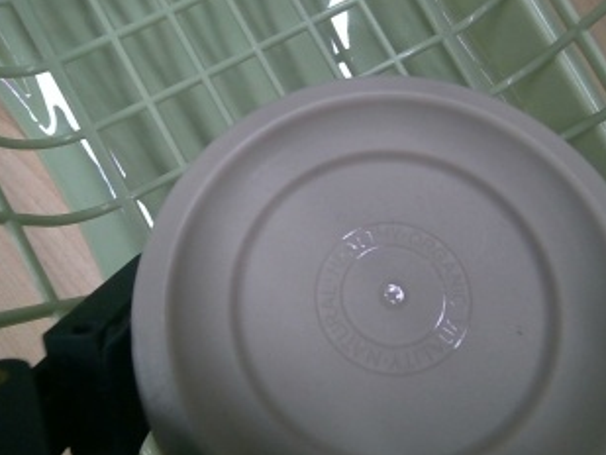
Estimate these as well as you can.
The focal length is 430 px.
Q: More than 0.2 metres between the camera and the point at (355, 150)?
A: no
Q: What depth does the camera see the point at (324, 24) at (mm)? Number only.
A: 191
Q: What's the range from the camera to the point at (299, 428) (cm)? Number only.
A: 6.8
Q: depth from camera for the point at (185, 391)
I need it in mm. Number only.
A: 66
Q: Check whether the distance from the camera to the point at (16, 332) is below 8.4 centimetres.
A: no
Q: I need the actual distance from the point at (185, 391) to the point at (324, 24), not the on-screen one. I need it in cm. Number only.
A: 17.3
